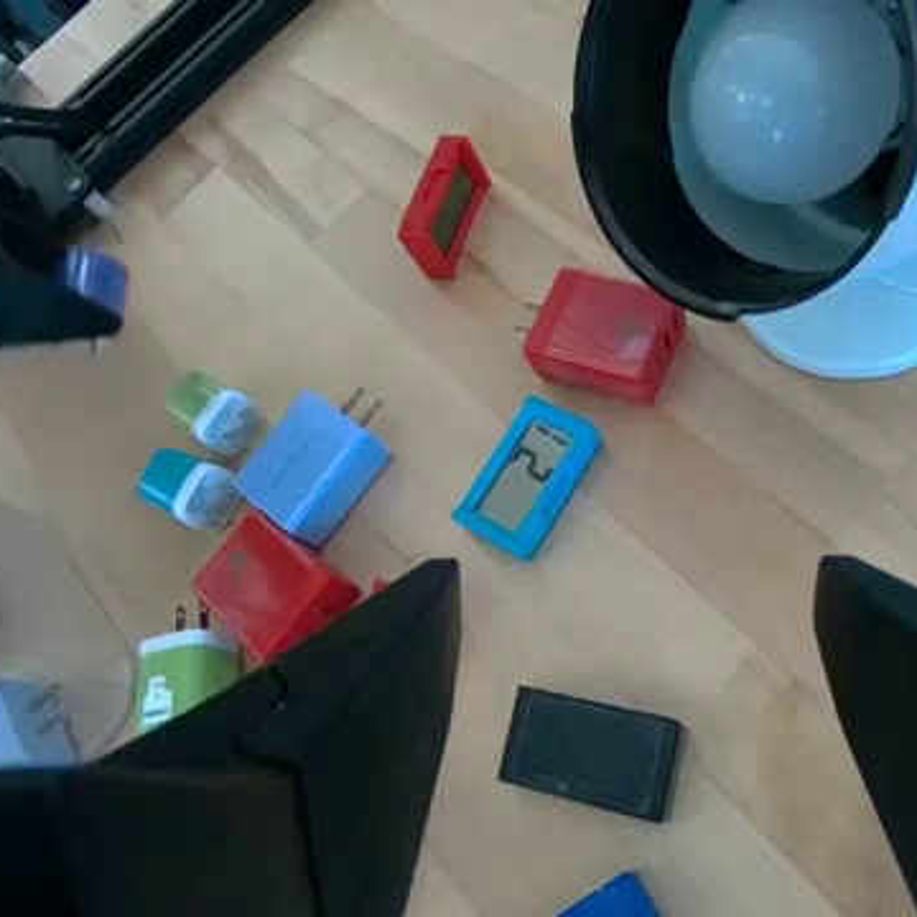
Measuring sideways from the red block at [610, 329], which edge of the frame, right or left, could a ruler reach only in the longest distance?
left
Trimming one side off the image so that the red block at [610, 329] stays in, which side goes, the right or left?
left
